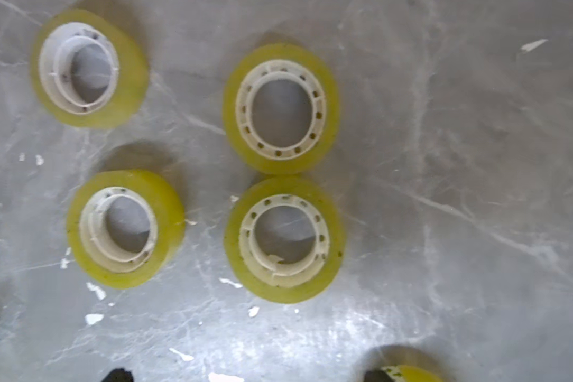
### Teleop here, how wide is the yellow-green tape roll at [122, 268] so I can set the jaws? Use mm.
51 mm

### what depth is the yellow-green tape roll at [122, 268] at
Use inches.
6.2 in

